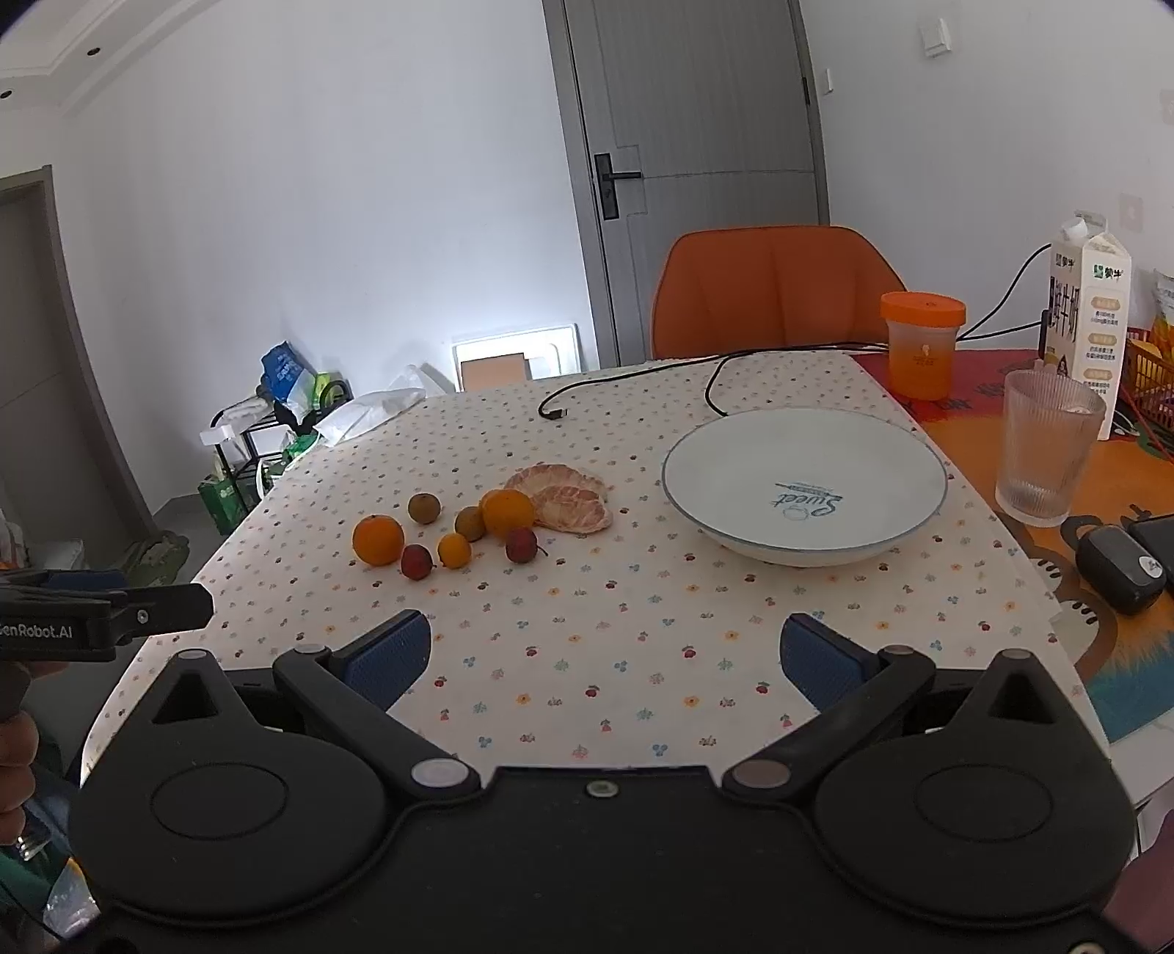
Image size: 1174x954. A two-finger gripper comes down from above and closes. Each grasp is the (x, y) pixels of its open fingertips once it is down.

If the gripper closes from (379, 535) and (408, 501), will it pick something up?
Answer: No

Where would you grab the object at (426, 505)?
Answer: [[400, 522], [453, 509]]

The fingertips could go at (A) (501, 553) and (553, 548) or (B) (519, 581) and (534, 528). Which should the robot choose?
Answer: A

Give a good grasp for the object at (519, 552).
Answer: [[494, 562], [556, 547]]

